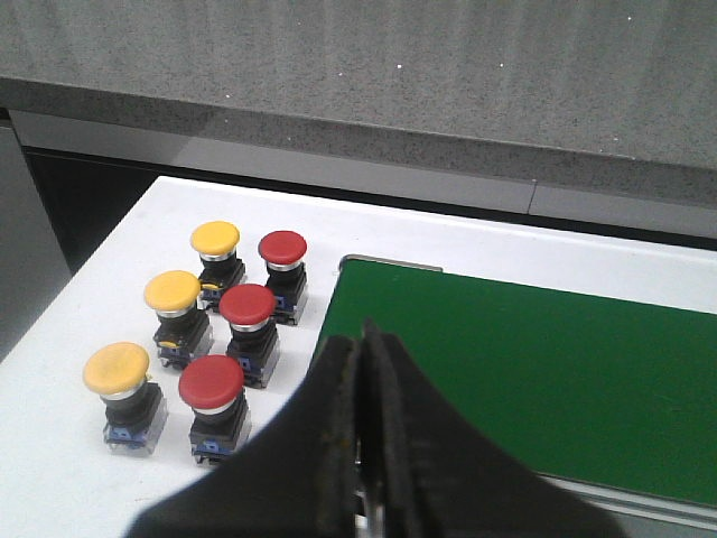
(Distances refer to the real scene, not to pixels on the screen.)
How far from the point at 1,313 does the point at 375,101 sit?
70.1 cm

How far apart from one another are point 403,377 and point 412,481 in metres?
0.03

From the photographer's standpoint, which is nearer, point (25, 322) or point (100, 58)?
point (100, 58)

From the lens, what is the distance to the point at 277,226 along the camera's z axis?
1.860ft

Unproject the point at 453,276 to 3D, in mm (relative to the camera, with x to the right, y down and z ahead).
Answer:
(71, 24, 417)

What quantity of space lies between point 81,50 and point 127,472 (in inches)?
19.83

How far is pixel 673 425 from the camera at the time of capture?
1.069ft

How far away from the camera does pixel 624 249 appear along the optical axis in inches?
22.02

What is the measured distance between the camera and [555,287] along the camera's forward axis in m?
0.51

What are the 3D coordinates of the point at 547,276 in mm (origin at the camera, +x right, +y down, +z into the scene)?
(178, 30, 523)

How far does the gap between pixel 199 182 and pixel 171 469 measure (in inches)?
13.38

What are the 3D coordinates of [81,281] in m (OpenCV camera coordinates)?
(-0.249, 0.034, 0.496)

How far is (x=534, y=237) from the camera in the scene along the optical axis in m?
0.57

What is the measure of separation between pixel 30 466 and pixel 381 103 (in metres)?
0.43

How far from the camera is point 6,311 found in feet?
2.85

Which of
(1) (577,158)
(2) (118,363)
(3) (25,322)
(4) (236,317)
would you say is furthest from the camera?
(3) (25,322)

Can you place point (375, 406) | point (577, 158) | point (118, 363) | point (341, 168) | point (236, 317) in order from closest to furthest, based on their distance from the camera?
1. point (375, 406)
2. point (118, 363)
3. point (236, 317)
4. point (577, 158)
5. point (341, 168)

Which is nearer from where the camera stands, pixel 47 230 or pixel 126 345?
pixel 126 345

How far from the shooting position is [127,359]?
1.128ft

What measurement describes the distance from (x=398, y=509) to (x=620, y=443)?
0.30m

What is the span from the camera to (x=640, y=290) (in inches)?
20.19

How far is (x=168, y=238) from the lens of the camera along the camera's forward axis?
54.6cm

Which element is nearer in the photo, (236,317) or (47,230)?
(236,317)
